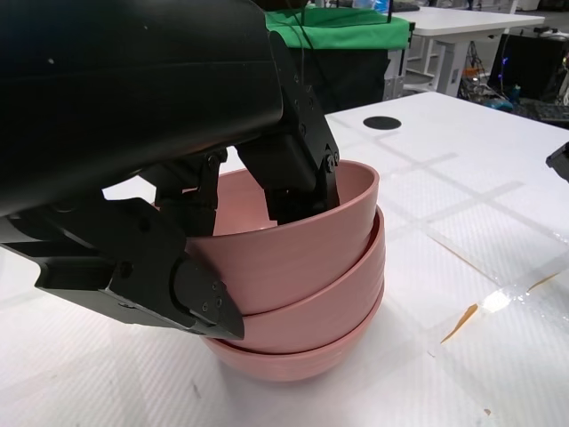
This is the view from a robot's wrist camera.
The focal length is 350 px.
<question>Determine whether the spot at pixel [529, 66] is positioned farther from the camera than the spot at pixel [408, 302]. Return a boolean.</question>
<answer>True</answer>
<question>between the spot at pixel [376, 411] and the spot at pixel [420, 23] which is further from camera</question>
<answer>It would be the spot at pixel [420, 23].</answer>
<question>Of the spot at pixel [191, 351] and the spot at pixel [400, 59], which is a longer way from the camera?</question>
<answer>My answer is the spot at pixel [400, 59].</answer>
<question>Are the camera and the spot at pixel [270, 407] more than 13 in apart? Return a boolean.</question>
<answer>False</answer>
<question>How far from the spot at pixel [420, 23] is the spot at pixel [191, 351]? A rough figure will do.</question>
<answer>About 46 in.</answer>
